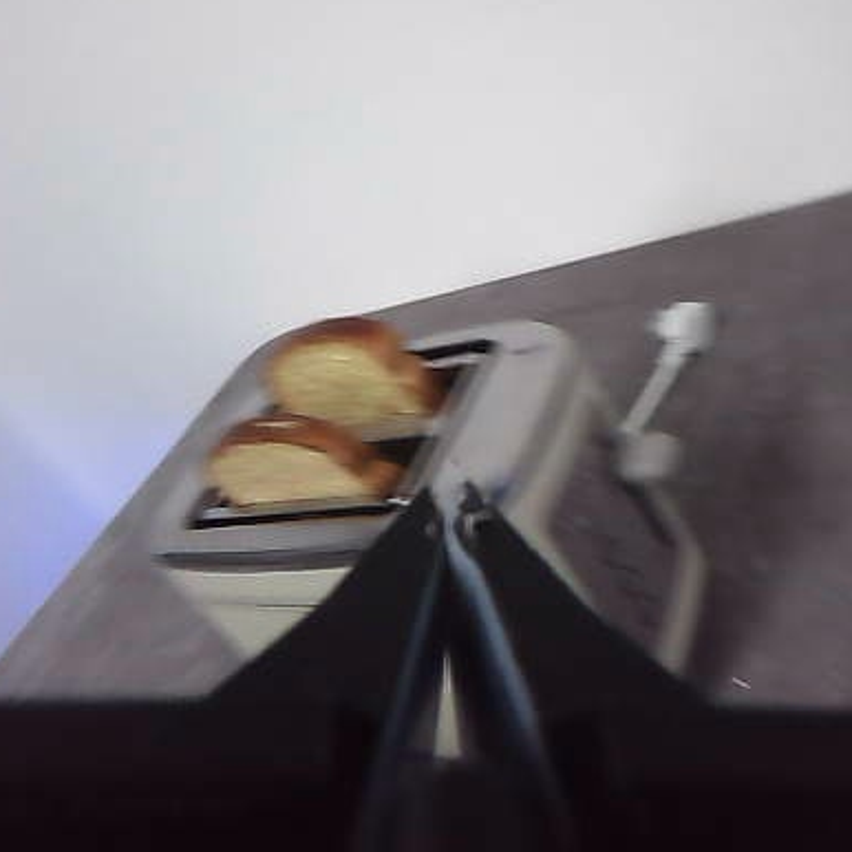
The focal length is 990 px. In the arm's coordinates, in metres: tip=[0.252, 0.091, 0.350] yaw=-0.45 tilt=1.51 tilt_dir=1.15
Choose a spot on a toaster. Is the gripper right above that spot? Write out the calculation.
Toaster: at (528, 431)
Spot straight below the gripper: below the picture
Error right in the picture ≈ -0.035 m
Error up in the picture ≈ 0.268 m
Picture right, in the arm's axes = (cos(yaw), sin(yaw)) = (cos(-0.45), sin(-0.45)) = (0.900, -0.435)
Picture up, in the arm's axes = (-sin(yaw), cos(yaw)) = (0.435, 0.900)
Move = error right × picture right + error up × picture up = -0.035 × (0.900, -0.435) + 0.268 × (0.435, 0.900) = (0.085, 0.256) m
Target = tip + move = (0.252, 0.091) + (0.085, 0.256) = (0.337, 0.347) m
Length of the move = √(0.085² + 0.256²) = 0.270 m
Lined up (within 0.02 m)? 0.270 ≥ 0.02, so no
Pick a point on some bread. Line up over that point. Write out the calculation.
Bread: at (283, 455)
Spot straight below the gripper: below the picture
Error right in the picture ≈ -0.146 m
Error up in the picture ≈ 0.285 m
Picture right, in the arm's axes = (cos(yaw), sin(yaw)) = (cos(-0.45), sin(-0.45)) = (0.900, -0.435)
Picture up, in the arm's axes = (-sin(yaw), cos(yaw)) = (0.435, 0.900)
Move = error right × picture right + error up × picture up = -0.146 × (0.900, -0.435) + 0.285 × (0.435, 0.900) = (-0.007, 0.320) m
Target = tip + move = (0.252, 0.091) + (-0.007, 0.320) = (0.245, 0.411) m
Length of the move = √((-0.007)² + 0.320²) = 0.320 m
Lined up already (within 0.02 m)? 0.320 ≥ 0.02, so no
